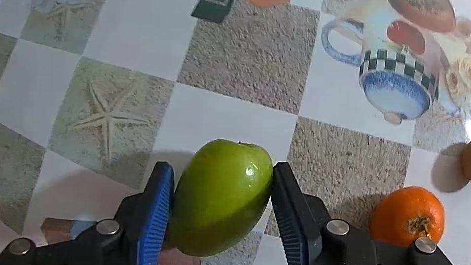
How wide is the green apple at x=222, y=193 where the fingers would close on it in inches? approx. 1.4 in
